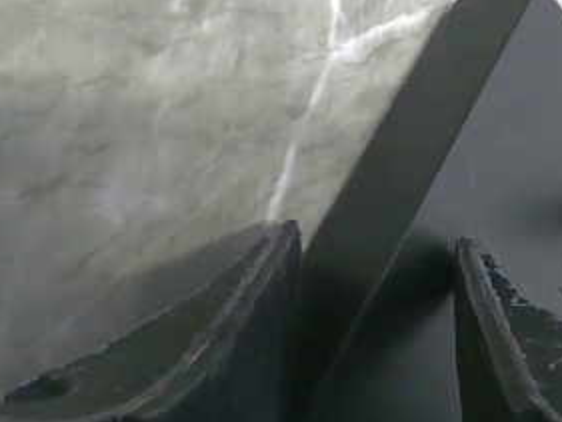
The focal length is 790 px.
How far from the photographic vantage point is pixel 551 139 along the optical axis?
16.5cm

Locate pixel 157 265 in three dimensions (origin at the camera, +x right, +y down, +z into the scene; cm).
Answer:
(-2.2, 1.0, 15.0)

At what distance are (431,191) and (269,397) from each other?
0.171 ft

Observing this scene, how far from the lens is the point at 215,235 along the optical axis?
155 mm

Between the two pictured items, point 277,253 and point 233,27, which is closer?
point 277,253

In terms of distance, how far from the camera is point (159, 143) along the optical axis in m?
0.149

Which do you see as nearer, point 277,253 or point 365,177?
point 277,253

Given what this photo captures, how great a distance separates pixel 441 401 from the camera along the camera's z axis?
150 mm

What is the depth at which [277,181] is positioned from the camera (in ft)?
0.529

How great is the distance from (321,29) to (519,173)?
52 millimetres

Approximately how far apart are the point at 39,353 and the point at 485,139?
90 mm

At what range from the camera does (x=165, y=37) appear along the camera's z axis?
14.8 centimetres

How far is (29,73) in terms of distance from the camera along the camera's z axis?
0.451 feet

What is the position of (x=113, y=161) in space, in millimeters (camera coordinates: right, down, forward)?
(-29, -9, 145)

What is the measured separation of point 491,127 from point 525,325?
2.67 inches

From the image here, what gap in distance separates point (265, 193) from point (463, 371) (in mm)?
57

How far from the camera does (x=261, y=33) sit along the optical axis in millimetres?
158

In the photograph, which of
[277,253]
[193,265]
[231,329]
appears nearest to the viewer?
[231,329]

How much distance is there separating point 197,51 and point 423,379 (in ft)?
0.247

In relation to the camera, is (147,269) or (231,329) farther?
(147,269)

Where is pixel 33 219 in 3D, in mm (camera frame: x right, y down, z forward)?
(-41, 1, 140)

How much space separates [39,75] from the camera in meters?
0.138

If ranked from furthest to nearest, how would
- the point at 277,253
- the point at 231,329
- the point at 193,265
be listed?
1. the point at 193,265
2. the point at 277,253
3. the point at 231,329
